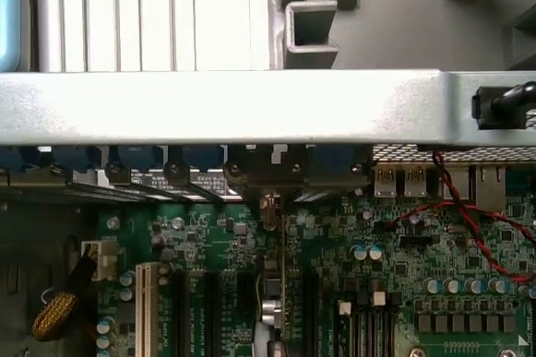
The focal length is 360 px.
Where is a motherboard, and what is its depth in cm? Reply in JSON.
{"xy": [403, 305], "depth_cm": 22.8}
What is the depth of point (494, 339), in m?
0.23
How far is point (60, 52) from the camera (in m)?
0.26
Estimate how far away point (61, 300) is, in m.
0.17
